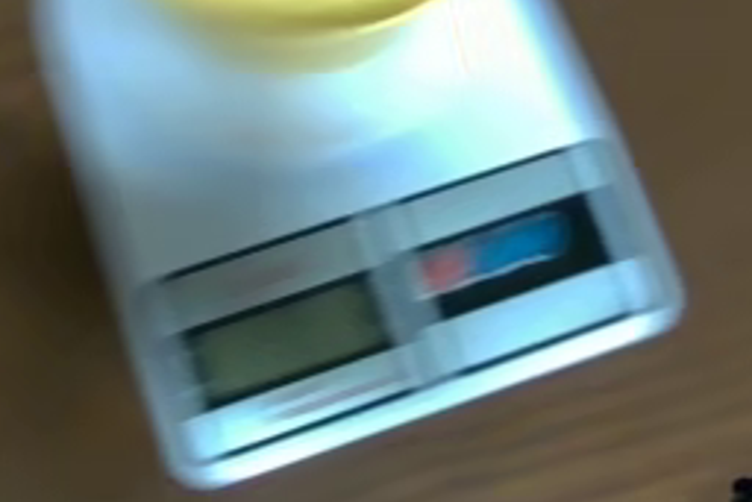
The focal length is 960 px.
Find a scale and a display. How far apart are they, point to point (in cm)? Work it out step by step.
Scale: pixel (365, 271), depth ≈ 28.3 cm
Display: pixel (306, 333), depth ≈ 27.9 cm
Gap in the image plane ≈ 2.5 cm
Depth gap = 28.3 − 27.9 = 0.4 cm
Distance = √(gap in the image plane² + depth gap²) = √(2.5² + 0.4²) = 2.5 cm
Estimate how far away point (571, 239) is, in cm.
28.9
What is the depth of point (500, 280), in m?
0.285
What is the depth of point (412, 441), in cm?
28.7
